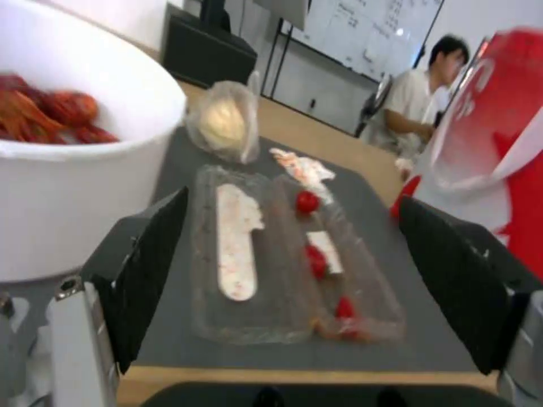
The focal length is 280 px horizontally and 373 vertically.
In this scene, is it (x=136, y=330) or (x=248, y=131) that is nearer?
(x=136, y=330)

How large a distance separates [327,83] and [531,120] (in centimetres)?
301.1

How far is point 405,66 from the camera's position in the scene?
307.2cm

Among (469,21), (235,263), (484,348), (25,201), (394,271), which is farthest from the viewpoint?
(469,21)

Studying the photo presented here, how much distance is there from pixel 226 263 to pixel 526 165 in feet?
1.177

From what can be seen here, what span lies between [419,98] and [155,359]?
2.323m

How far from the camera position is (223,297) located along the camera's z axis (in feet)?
0.796

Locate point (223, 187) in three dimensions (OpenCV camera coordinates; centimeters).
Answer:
(-6.0, -1.7, 34.6)

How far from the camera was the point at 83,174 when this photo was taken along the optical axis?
0.520 ft

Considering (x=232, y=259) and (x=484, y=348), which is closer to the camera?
(x=484, y=348)

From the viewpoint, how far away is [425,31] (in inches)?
115.91

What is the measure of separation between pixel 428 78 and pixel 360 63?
953mm

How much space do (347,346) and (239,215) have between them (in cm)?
15.5

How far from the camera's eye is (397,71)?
3.073 m

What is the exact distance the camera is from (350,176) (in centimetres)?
59.7

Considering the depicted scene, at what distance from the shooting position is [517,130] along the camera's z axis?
1.062 feet

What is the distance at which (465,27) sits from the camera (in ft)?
9.816

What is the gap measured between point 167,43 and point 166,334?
481 millimetres

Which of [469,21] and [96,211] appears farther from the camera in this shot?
[469,21]

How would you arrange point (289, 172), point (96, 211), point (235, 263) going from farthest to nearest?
point (289, 172) > point (235, 263) > point (96, 211)

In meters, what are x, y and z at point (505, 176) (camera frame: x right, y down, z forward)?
(0.271, -0.025, 0.314)

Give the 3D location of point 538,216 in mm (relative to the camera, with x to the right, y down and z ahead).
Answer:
(310, 10, 315)

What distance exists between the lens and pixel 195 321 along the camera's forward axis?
21.6cm
